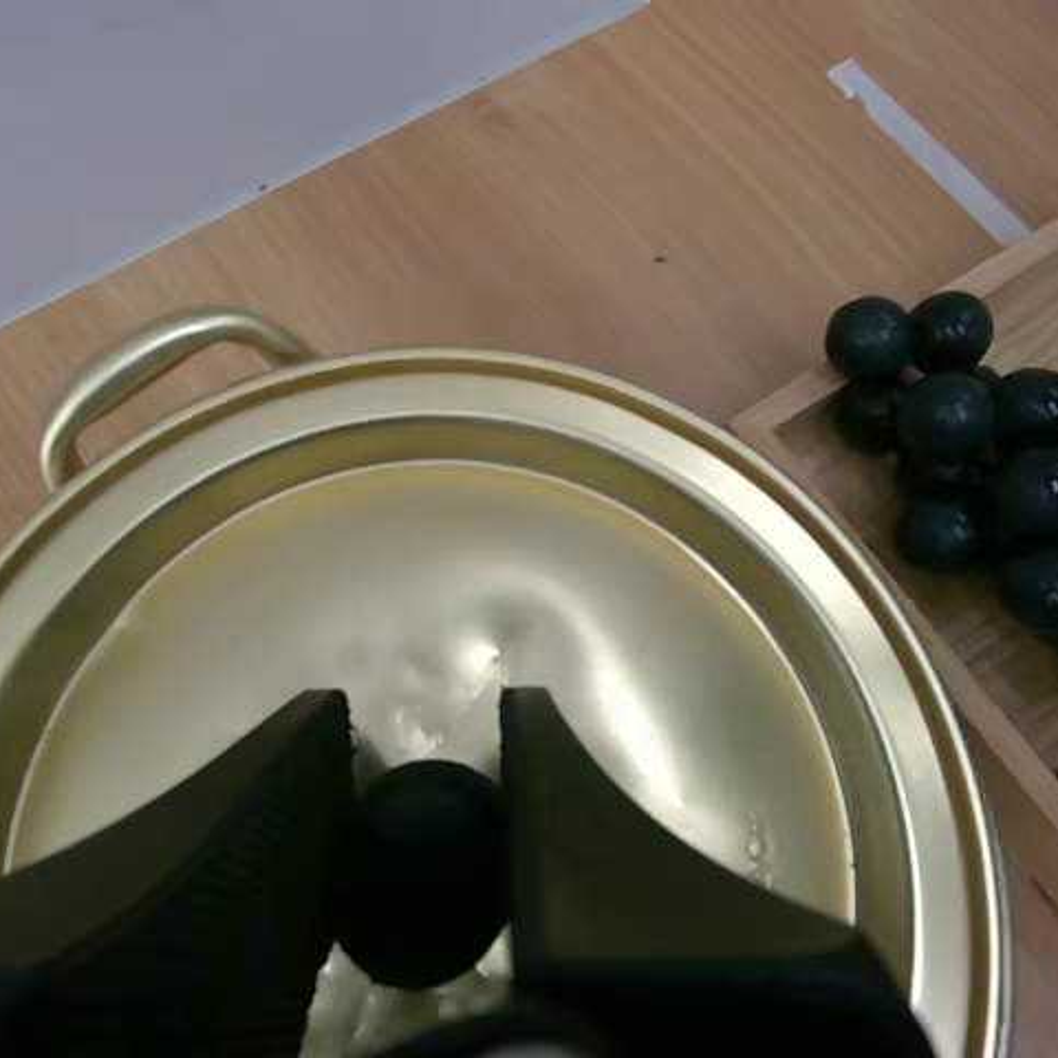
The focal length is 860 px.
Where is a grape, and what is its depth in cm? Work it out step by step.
Pixel: (1017, 519)
Edge pixels: (1032, 448), (1047, 539)
Apparent span = sqrt((1047 - 1032)**2 + (539 - 448)**2) = 92 px
True span ~ 2.1 cm
Distance from the camera = focal length * true span / apparent span = 860 * 2.1 / 92 = 19.6 cm
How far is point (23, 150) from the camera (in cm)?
27.3
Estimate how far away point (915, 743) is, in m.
0.14
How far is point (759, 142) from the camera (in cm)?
28.0
